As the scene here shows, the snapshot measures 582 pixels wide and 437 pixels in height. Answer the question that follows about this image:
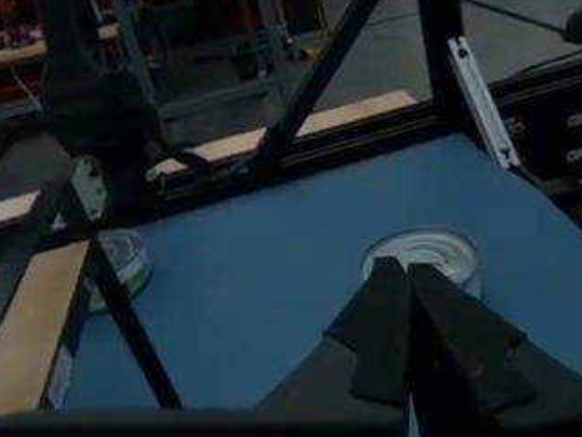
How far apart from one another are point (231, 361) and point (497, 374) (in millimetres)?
372

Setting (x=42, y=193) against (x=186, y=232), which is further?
(x=186, y=232)

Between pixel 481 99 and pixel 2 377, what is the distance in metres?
0.50

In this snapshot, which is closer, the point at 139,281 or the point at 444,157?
the point at 139,281

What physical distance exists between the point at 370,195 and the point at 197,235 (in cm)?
17.3

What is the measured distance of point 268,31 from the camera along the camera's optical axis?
277.2 cm

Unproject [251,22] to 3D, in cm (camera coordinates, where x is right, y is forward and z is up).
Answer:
(-20.5, 318.6, 105.9)

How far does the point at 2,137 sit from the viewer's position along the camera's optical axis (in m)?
3.78

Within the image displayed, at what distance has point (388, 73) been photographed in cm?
321.2

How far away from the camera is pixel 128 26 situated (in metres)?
2.50

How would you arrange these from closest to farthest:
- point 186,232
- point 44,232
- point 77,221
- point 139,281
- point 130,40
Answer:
point 44,232, point 77,221, point 139,281, point 186,232, point 130,40

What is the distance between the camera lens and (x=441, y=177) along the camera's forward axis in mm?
572

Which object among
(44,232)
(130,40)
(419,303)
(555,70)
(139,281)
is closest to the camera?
(419,303)

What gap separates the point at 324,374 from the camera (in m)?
0.07

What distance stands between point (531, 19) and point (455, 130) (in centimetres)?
326.2

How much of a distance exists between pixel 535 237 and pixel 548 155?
0.27 metres

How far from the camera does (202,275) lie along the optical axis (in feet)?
1.72

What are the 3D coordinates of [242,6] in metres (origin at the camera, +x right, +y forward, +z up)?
(-0.242, 3.037, 1.094)

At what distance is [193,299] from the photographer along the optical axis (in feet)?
1.64

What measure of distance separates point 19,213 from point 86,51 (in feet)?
0.79

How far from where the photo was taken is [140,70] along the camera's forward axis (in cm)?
264.8

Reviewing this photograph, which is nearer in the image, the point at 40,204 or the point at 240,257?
the point at 40,204

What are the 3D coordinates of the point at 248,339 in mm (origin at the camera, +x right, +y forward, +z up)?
(-29, 436, -87)
